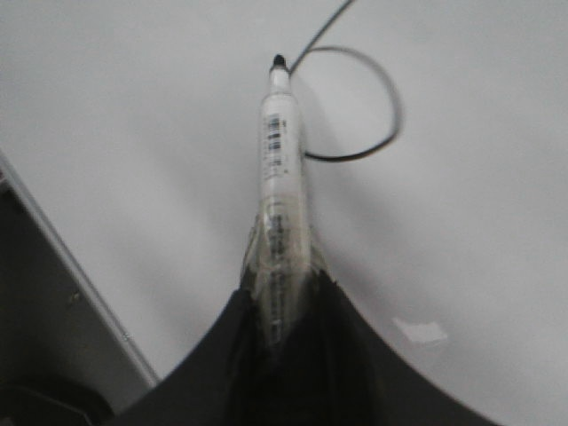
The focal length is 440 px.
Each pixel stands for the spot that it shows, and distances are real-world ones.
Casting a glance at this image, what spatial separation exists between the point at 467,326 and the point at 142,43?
21.6cm

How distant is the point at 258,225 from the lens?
5.26 inches

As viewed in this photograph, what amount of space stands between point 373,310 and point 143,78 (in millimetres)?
177

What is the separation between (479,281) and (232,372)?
120mm

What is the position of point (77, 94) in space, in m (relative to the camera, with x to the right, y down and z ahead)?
(-0.131, -0.069, 0.283)

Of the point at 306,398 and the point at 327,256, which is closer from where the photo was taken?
the point at 306,398

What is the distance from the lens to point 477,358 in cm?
16.7

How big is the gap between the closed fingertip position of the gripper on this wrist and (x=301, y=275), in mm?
13

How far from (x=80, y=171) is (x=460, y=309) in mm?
248

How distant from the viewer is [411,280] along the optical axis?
17.8 centimetres

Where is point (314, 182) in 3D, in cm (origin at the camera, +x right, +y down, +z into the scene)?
(1.5, -0.9, 19.6)

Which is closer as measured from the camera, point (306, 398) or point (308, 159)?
point (306, 398)

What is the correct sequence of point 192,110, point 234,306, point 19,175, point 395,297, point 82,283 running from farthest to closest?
point 19,175 > point 82,283 > point 192,110 > point 395,297 > point 234,306

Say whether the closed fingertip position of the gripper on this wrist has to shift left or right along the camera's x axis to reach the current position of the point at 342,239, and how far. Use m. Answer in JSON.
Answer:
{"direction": "right", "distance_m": 0.024}

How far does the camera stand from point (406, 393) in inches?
2.74

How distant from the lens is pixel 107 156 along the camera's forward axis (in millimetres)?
277

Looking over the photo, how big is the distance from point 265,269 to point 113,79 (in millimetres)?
194

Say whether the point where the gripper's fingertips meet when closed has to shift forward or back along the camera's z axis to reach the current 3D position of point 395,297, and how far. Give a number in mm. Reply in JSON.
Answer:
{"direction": "forward", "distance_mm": 67}

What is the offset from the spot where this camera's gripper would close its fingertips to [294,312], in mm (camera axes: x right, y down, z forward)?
(0, -7, -18)

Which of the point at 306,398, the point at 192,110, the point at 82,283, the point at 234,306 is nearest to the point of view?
the point at 306,398

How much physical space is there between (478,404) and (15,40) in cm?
35.3

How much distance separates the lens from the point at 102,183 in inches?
11.24

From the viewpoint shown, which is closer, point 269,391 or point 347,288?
point 269,391

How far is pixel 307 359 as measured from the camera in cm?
7.9

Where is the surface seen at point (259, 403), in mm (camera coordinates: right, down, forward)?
(-3, 30, 66)

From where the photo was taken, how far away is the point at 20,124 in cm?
32.7

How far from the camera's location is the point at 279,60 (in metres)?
0.20
